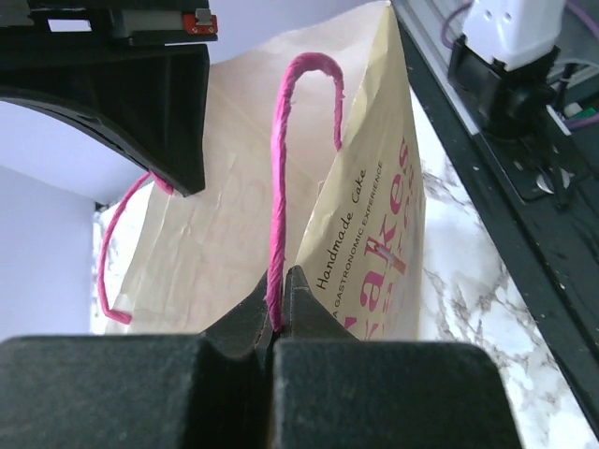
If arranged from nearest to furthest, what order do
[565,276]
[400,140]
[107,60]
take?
[107,60], [400,140], [565,276]

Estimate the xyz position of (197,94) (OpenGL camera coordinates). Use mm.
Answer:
(-54, 69, -189)

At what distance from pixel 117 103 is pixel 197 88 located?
43mm

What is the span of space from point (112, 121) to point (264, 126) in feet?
0.40

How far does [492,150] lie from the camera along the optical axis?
444 mm

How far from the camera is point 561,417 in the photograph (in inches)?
13.50

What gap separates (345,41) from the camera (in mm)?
202

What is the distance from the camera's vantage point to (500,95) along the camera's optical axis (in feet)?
1.10

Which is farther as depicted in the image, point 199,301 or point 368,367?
point 199,301

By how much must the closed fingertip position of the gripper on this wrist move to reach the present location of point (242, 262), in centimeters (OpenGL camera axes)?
(-3.6, -0.5, -11.2)

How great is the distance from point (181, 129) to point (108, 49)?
0.207 ft

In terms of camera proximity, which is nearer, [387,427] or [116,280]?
[387,427]

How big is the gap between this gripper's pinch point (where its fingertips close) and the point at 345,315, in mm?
31

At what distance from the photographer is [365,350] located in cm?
3.4

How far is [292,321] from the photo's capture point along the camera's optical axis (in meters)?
0.09

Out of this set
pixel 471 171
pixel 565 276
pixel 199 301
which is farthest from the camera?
pixel 471 171

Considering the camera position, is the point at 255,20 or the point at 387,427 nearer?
the point at 387,427

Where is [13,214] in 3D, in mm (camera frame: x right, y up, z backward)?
(-539, 27, -677)

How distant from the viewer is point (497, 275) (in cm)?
40.5

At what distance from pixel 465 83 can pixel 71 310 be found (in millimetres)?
758

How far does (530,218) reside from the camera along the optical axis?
407mm

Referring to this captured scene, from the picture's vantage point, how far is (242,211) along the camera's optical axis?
0.854ft

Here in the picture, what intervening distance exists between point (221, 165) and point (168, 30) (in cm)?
10.2

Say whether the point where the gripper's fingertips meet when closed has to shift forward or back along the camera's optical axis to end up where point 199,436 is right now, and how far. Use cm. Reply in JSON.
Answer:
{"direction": "back", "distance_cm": 11.1}

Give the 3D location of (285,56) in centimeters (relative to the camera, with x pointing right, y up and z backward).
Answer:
(-1.0, 10.4, -21.9)

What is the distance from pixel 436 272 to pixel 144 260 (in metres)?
0.34

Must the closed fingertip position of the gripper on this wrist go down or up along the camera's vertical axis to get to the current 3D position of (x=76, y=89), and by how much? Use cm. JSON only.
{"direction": "up", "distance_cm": 7.0}
